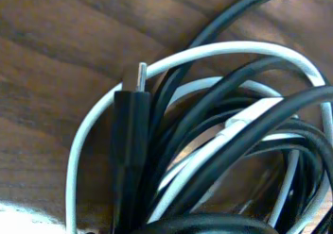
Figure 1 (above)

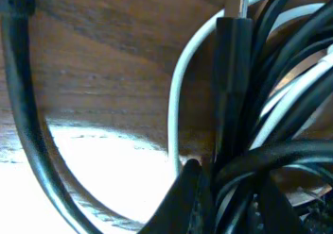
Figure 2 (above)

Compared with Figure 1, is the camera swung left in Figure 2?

yes

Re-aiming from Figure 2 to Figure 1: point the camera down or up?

up

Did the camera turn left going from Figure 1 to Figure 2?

yes

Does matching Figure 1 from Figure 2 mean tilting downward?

no

